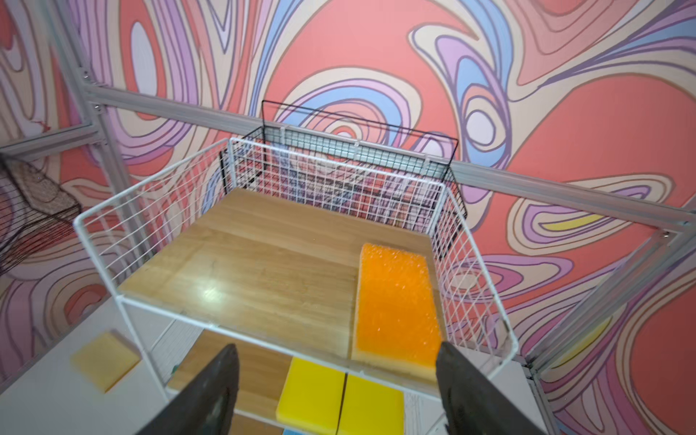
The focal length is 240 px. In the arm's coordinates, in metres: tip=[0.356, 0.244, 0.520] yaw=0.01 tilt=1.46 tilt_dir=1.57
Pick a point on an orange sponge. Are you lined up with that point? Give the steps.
Orange sponge: at (397, 336)
Where the gripper would land if lowered straight down: below the picture
Offset right in the picture: about 0.062 m
Offset up in the picture: about 0.060 m
Picture right, in the arm's axes = (cos(yaw), sin(yaw)) = (cos(0.01), sin(0.01)) = (1.000, 0.010)
Picture up, in the arm's axes = (-sin(yaw), cos(yaw)) = (-0.010, 1.000)
Move = offset right * picture right + offset up * picture up = 0.062 * (1.000, 0.010) + 0.060 * (-0.010, 1.000) = (0.061, 0.061) m
New position = tip + move = (0.356, 0.244) + (0.061, 0.061) = (0.417, 0.305) m
Distance to move = sqrt(0.061^2 + 0.061^2) = 0.086 m
Lined up (within 0.02 m)? 0.086 >= 0.02, so no
